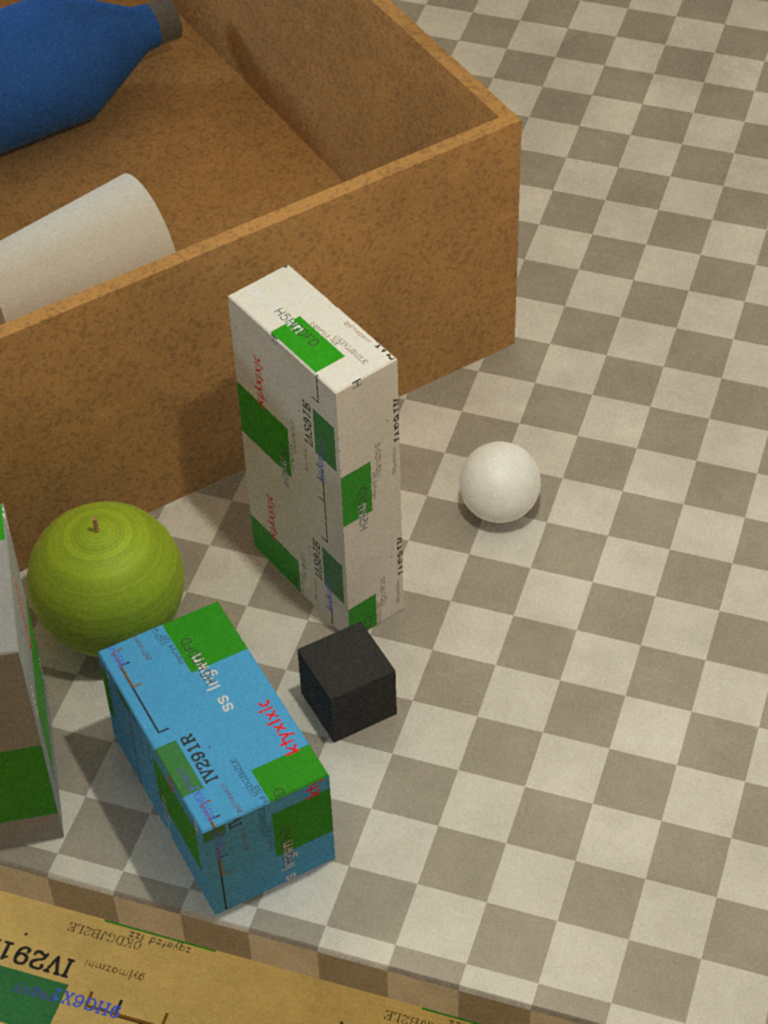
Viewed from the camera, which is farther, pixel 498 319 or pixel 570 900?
pixel 498 319

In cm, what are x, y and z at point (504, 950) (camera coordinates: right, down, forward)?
(5.8, 21.0, 100.8)

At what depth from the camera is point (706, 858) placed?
40.95 inches

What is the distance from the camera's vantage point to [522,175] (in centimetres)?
139.5

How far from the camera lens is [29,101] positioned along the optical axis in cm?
136.9

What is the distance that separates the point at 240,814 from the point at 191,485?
0.28 m

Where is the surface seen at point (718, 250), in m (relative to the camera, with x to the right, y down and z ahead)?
(0.213, -0.167, 1.341)

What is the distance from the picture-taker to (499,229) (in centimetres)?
121.1

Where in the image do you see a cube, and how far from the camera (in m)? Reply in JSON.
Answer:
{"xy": [347, 681], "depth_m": 1.071}

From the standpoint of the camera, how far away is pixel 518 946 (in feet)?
3.31

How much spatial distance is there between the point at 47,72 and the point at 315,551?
439 millimetres

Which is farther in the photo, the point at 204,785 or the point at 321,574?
the point at 321,574

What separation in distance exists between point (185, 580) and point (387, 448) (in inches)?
6.99

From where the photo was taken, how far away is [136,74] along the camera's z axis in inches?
58.04

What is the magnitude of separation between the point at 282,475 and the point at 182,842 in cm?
19.9

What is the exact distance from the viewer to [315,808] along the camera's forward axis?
1004 mm

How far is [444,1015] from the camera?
2027 millimetres

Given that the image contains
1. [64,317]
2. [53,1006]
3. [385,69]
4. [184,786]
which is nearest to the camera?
[184,786]
